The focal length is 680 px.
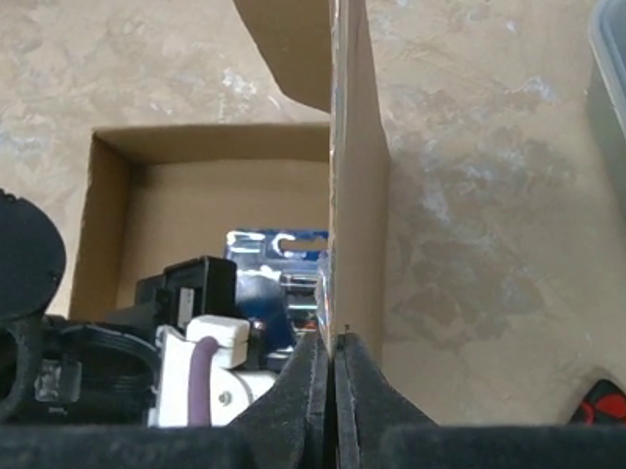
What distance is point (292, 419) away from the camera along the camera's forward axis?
85 millimetres

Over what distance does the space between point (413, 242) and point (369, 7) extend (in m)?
0.168

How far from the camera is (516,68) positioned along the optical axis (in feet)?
1.432

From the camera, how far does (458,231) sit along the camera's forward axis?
0.428 m

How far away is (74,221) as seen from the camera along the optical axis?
19.03 inches

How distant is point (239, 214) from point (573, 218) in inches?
8.45

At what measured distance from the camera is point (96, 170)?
0.440 meters

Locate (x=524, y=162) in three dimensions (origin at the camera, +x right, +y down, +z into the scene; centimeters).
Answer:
(13.5, -4.6, 42.6)

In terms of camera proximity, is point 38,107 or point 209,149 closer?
point 209,149

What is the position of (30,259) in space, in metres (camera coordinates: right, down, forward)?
(-0.097, 0.008, 0.239)

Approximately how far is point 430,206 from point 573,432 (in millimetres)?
406

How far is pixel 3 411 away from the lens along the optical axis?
0.873ft

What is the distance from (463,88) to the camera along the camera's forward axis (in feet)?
1.450

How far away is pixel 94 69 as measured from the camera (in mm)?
500

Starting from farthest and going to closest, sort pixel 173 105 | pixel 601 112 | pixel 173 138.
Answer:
1. pixel 173 105
2. pixel 173 138
3. pixel 601 112

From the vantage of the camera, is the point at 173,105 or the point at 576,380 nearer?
the point at 576,380

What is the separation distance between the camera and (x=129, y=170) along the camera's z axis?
47.5 cm

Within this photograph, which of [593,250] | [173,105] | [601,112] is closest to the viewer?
[601,112]

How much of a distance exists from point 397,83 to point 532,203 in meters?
0.118

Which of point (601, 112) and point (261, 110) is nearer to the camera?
point (601, 112)

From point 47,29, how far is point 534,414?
437 mm

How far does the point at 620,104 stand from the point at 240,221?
248mm

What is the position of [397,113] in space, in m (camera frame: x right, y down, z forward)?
(0.057, -0.080, 0.447)
